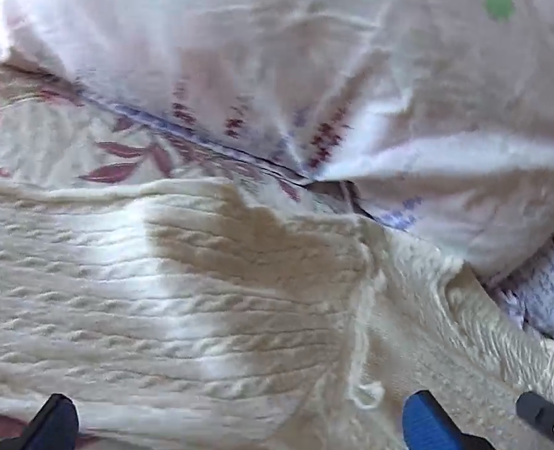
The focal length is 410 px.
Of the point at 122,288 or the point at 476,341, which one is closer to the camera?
the point at 122,288

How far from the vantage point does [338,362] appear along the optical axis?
0.20m

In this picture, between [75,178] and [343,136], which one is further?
[343,136]

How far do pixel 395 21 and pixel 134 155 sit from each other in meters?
0.18

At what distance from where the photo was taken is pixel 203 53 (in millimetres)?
228

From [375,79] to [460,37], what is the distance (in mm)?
64

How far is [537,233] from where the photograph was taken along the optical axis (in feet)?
0.97

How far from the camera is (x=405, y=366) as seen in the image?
0.23 meters

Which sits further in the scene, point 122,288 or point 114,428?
point 122,288

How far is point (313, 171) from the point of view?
0.29 metres

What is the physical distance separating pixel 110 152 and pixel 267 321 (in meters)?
0.15

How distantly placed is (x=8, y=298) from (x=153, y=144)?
0.15m

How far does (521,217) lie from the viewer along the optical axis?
28.4 centimetres

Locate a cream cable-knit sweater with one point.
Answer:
(60, 292)

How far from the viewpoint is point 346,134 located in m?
0.27

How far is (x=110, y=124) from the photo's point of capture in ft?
0.84

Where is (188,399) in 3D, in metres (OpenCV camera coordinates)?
(-0.034, 0.067, 0.144)

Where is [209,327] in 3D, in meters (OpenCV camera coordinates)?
(-0.029, 0.044, 0.169)
